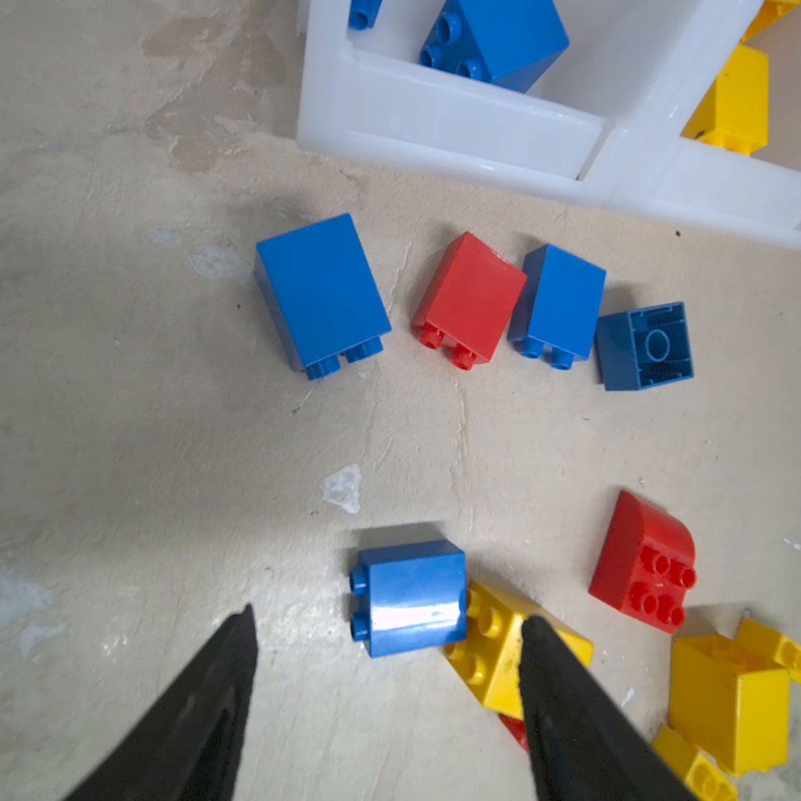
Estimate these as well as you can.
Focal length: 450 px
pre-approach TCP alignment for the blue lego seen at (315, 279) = left by 2.2 cm, up by 5.2 cm
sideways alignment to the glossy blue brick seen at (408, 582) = right by 0.8 cm
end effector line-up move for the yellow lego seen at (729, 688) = right by 14.7 cm, down by 10.6 cm
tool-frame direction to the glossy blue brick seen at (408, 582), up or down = down
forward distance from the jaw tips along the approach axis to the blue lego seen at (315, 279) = 8.1 cm
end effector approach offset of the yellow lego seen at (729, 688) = 5.5 cm
